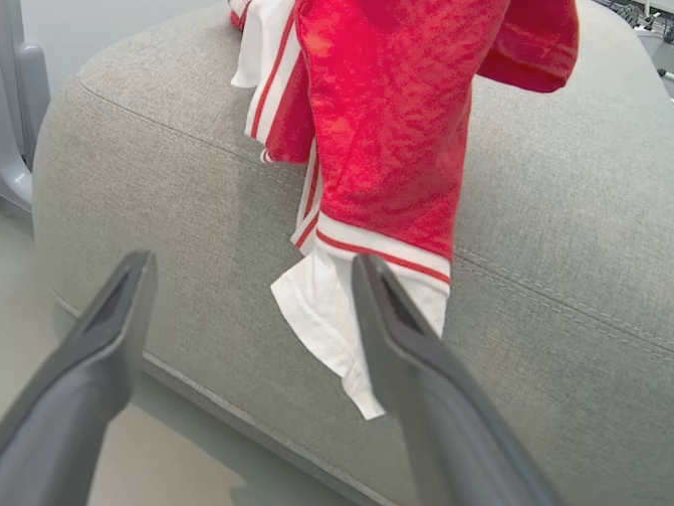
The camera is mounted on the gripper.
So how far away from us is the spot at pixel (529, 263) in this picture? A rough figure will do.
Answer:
About 0.33 m from the camera.
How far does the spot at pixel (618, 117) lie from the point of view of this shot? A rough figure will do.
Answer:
Approximately 0.47 m.
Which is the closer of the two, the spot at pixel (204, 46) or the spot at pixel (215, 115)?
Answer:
Going with the spot at pixel (215, 115).
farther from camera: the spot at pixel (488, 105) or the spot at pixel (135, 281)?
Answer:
The spot at pixel (488, 105) is the more distant one.
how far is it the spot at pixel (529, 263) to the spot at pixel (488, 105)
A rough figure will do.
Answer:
Just about 0.15 m.
